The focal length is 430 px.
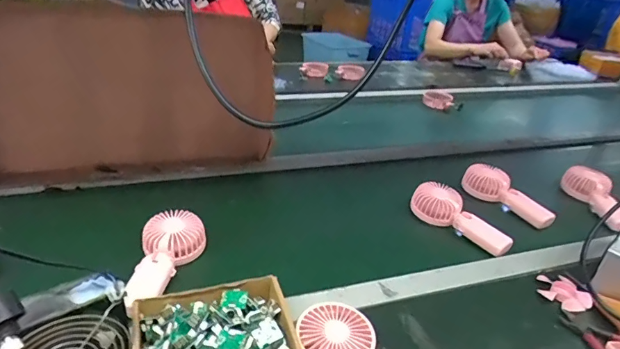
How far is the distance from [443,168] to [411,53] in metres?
2.002

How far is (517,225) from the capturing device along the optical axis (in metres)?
0.900

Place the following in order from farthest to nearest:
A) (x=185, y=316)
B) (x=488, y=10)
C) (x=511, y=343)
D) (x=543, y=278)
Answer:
(x=488, y=10) > (x=543, y=278) > (x=511, y=343) > (x=185, y=316)

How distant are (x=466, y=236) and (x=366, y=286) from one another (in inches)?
9.12

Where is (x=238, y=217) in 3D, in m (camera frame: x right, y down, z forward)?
(-0.143, 0.086, 0.854)

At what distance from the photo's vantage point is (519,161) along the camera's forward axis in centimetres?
102.7

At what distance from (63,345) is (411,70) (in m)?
1.405

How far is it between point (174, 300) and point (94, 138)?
19.60 inches

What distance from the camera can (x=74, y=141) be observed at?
809 millimetres

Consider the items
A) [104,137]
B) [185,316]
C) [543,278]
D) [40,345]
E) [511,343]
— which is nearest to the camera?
[40,345]

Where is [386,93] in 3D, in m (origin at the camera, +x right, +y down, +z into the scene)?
(0.227, -0.239, 1.256)

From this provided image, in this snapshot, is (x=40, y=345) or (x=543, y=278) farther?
(x=543, y=278)

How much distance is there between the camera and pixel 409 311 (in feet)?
1.838

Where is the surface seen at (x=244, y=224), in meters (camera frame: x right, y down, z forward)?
(-0.132, 0.100, 0.855)

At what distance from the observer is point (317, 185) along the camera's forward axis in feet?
2.838

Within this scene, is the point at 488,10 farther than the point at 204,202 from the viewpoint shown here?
Yes

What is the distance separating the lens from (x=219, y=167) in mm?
829

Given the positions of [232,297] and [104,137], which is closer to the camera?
[232,297]

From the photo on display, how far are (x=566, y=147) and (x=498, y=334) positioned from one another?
65.7 cm

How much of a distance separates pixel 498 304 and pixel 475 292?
0.031 m

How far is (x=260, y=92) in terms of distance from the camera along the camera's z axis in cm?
83.8

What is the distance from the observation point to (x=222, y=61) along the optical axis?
0.834 meters

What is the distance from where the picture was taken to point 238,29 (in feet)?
2.581
